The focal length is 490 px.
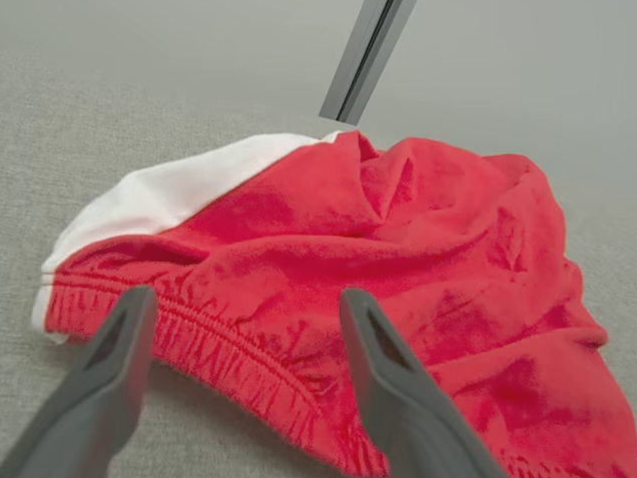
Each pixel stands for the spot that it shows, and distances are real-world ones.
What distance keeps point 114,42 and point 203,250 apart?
57.0 centimetres

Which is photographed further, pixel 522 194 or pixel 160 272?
pixel 522 194

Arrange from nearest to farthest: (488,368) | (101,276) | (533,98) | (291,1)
(101,276) < (488,368) < (291,1) < (533,98)

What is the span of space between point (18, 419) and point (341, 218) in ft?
0.418

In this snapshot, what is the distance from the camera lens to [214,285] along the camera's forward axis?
151 mm

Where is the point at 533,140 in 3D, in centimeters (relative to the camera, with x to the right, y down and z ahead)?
(33.9, -15.4, 82.9)

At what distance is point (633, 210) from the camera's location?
18.67 inches

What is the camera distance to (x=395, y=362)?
85mm

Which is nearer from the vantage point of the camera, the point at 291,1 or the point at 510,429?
the point at 510,429

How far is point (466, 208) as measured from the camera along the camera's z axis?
0.803ft

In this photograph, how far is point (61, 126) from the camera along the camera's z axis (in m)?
0.255

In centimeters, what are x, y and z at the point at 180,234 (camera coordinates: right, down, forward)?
(-4.6, -0.1, 16.3)

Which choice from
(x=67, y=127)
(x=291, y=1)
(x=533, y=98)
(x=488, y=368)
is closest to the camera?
(x=488, y=368)

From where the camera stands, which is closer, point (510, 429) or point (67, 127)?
point (510, 429)

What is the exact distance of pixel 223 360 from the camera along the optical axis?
139mm

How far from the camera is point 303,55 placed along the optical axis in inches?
26.72

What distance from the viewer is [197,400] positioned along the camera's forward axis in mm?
155

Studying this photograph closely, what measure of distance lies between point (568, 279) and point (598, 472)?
105 millimetres

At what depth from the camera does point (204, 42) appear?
64.0cm

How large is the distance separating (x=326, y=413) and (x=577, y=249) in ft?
0.895

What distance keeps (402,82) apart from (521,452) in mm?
642

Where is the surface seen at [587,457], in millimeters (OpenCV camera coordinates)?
(90, 73, 168)

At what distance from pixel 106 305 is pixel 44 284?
0.021m
